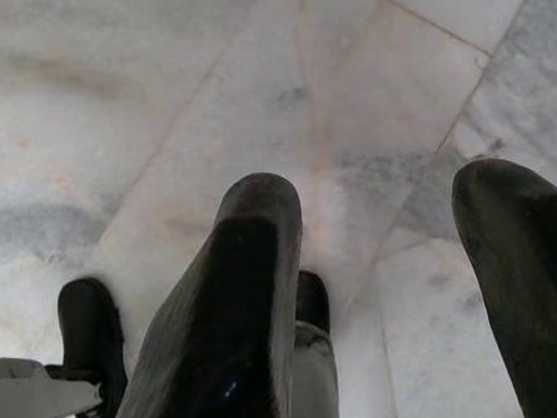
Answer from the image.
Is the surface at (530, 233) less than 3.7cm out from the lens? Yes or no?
No.
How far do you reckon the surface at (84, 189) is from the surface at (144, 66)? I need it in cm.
About 18.3cm.
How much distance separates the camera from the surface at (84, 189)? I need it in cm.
About 70.1cm.
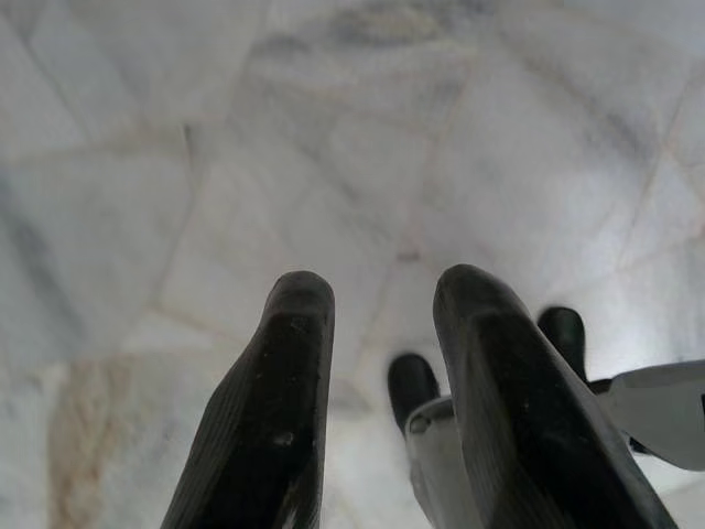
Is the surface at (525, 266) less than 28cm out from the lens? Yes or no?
No.
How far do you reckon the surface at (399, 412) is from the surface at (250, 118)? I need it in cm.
About 48.2cm.
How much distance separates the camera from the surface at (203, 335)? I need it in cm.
About 65.5cm.
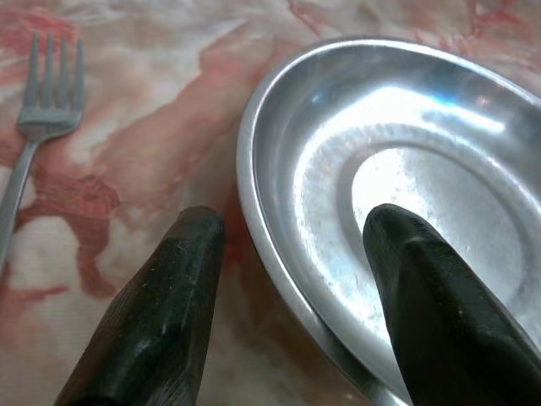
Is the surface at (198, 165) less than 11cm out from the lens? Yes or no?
No.
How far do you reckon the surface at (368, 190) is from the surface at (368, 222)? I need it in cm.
About 5.9cm.
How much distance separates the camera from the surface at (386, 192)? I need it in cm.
About 16.3cm.
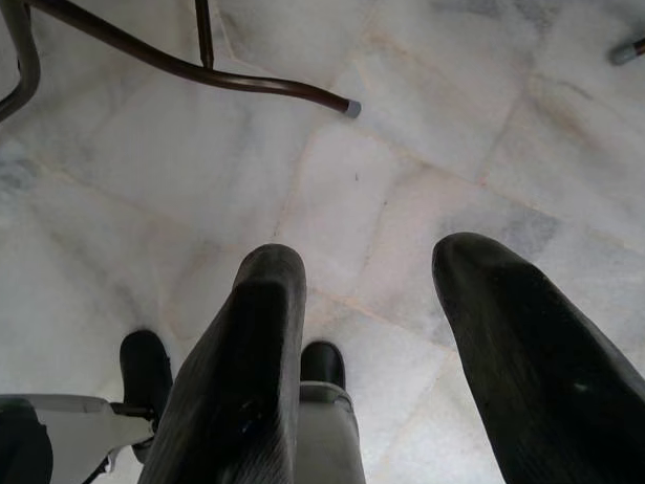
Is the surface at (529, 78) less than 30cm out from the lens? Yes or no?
No.
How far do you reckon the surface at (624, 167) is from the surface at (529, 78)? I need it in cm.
About 20.1cm.
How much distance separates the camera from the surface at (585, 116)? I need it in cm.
About 66.0cm.
